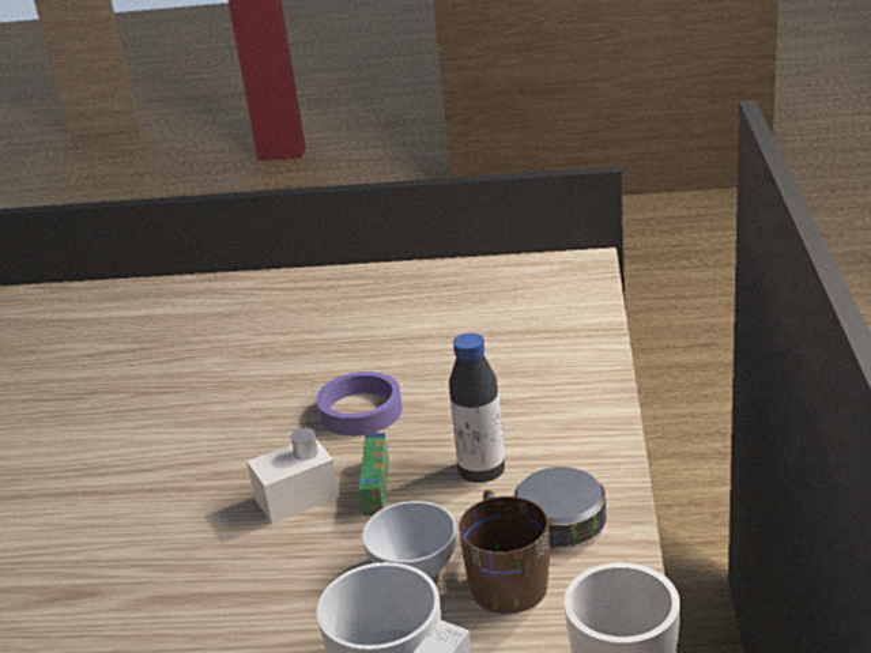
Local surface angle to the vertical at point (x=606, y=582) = 2°
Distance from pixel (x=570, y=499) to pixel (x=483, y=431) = 115 mm
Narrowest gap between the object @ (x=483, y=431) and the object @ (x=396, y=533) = 92 mm
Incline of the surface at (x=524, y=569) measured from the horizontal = 88°
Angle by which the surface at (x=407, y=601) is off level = 86°
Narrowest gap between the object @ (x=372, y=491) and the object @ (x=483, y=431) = 71 mm
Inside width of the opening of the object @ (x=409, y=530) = 80 mm
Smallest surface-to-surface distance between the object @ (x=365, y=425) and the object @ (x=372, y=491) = 46 mm
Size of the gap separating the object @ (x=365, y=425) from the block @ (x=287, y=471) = 67 mm
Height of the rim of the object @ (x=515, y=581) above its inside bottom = 64 mm
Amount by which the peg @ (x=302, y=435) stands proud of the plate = 22 mm
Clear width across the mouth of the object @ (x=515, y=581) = 74 mm
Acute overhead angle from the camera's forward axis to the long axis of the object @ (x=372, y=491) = 5°
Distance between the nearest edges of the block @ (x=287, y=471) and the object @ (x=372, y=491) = 26 mm
